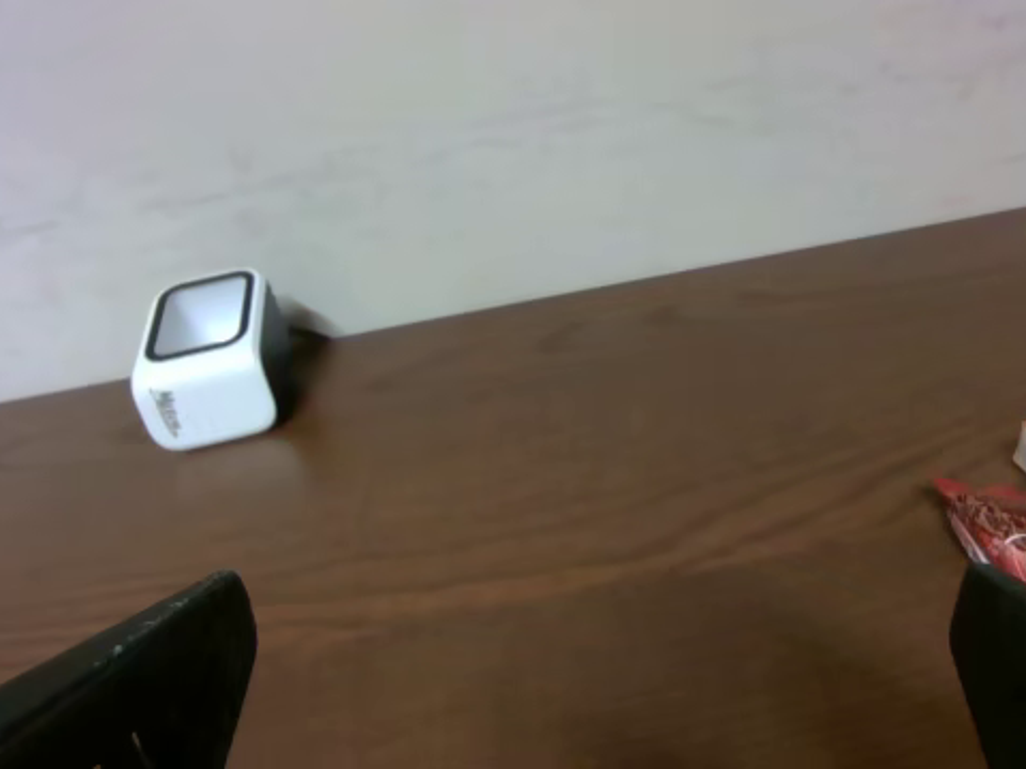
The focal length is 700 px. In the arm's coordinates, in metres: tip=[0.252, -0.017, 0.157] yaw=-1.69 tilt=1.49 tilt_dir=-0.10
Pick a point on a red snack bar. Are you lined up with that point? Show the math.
Red snack bar: at (1016, 537)
Spot straight below the gripper: below the picture
Error right in the picture ≈ 0.149 m
Error up in the picture ≈ 0.155 m
Picture right, in the arm's axes = (cos(yaw), sin(yaw)) = (cos(-1.69), sin(-1.69)) = (-0.119, -0.993)
Picture up, in the arm's axes = (-sin(yaw), cos(yaw)) = (0.993, -0.119)
Move = error right · picture right + error up · picture up = 0.149 · (-0.119, -0.993) + 0.155 · (0.993, -0.119) = (0.136, -0.166) m
Target = tip + move = (0.252, -0.017) + (0.136, -0.166) = (0.388, -0.183) m
Length of the move = √(0.136² + (-0.166)²) = 0.215 m
Lined up (within 0.02 m)? 0.215 ≥ 0.02, so no
